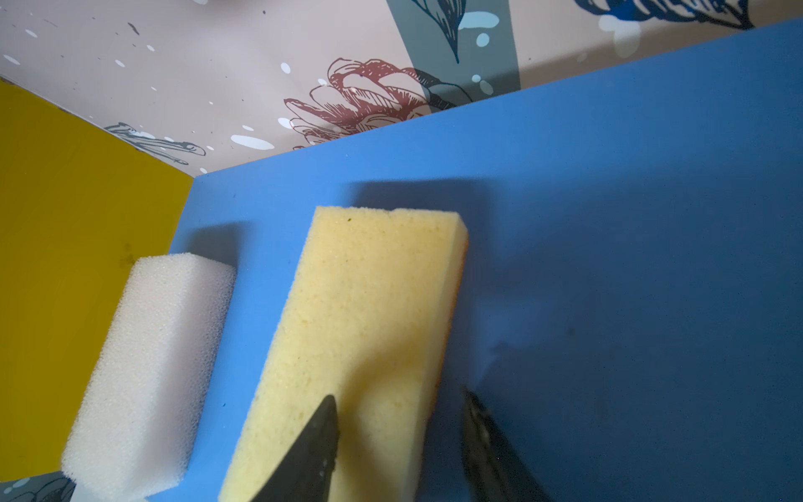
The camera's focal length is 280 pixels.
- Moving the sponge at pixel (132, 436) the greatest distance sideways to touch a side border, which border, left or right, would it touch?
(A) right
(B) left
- A
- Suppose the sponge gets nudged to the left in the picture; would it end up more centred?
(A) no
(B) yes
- A
